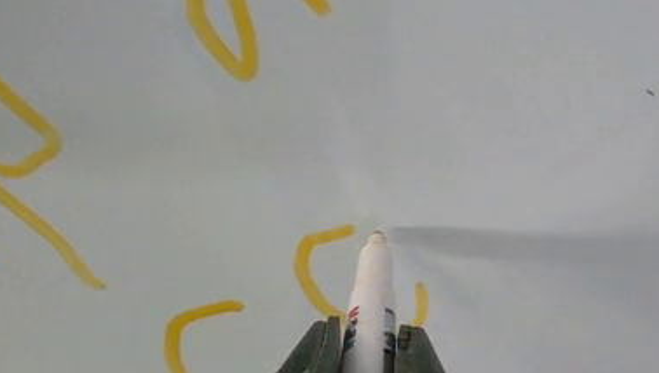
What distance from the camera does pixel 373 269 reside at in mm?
169

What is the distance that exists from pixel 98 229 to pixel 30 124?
3.0 centimetres

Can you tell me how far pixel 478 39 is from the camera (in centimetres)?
17.4

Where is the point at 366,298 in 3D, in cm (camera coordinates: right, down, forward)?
(0.8, 2.2, 14.8)

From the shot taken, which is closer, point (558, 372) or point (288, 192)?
point (288, 192)

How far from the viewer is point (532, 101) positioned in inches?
7.09

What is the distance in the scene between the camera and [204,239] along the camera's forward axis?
19.5cm

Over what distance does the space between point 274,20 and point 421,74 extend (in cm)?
3.5

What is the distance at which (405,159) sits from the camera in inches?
7.32

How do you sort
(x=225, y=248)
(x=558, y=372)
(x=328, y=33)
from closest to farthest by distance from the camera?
(x=328, y=33) < (x=225, y=248) < (x=558, y=372)

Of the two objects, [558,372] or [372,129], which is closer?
[372,129]

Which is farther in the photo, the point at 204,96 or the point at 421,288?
the point at 421,288

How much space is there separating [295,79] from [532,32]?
55 mm

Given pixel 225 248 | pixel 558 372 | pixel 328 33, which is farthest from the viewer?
pixel 558 372

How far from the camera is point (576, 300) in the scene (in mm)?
205

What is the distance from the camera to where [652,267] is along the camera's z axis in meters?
0.201

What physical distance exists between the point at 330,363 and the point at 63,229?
0.105 meters

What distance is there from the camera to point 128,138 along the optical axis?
182mm

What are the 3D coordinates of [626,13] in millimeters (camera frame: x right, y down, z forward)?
(69, -40, 171)

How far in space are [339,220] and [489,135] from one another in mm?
43

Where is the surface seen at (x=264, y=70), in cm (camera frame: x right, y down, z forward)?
(-1.4, -2.6, 17.6)

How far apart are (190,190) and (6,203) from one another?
44 millimetres

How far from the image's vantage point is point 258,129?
18.2cm
